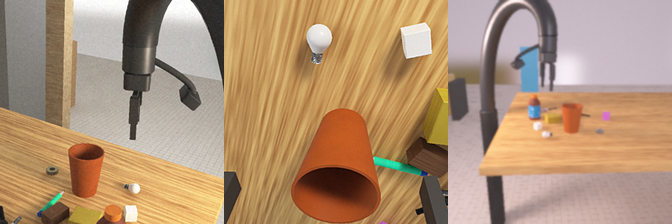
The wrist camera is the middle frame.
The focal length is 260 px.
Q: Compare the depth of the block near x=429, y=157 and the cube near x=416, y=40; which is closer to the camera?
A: the cube
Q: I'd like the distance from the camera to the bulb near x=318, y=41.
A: approx. 25.3 centimeters
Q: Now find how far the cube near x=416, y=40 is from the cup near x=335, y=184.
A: approx. 18.5 centimeters
